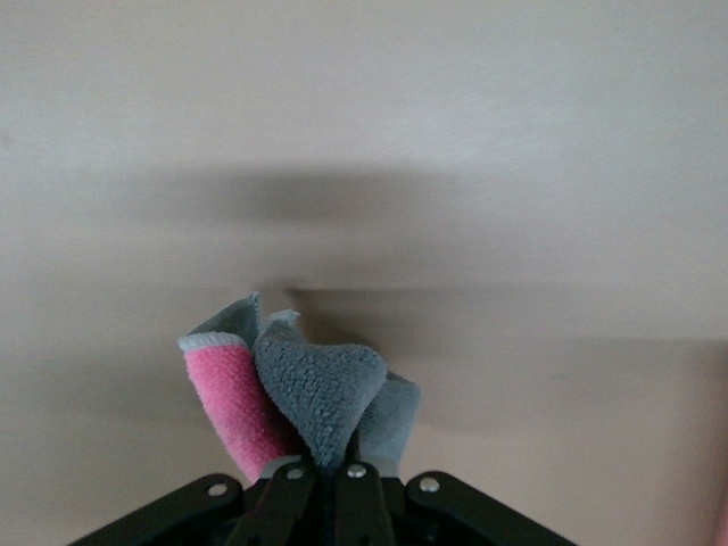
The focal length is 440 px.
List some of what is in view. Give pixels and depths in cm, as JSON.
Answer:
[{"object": "cloth", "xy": [308, 398], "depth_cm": 13.9}]

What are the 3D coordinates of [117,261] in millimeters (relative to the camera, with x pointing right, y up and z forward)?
(-162, 9, 285)

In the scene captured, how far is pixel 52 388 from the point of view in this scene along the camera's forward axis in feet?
1.019

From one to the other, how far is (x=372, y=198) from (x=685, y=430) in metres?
0.253

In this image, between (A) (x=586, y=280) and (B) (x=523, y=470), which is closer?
(A) (x=586, y=280)

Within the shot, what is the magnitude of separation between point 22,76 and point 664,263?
1.315 feet

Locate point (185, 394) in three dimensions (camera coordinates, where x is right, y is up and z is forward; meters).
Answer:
(-0.125, -0.083, 0.304)

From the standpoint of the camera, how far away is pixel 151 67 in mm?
255

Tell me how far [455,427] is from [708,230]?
0.194 metres

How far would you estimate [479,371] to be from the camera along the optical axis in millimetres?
285

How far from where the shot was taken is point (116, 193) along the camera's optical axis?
0.902 ft

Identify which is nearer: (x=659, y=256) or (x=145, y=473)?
(x=659, y=256)

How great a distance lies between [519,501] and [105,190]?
1.133 feet

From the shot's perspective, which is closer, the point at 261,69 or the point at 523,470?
the point at 261,69

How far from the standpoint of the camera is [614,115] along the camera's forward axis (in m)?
0.244

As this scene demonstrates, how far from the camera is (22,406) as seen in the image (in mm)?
316

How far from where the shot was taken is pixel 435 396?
0.957 ft

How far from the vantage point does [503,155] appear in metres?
0.253
